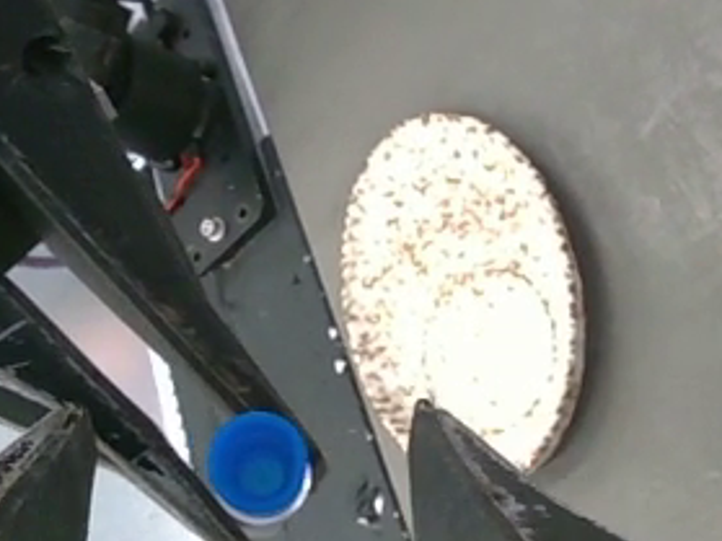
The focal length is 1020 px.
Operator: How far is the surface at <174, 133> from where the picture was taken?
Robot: 22.0 inches
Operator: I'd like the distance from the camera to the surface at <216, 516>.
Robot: 6.3 inches
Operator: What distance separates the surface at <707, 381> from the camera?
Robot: 14.0 inches
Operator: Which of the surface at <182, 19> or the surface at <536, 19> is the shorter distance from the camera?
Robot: the surface at <536, 19>
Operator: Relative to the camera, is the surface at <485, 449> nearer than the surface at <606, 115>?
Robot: yes
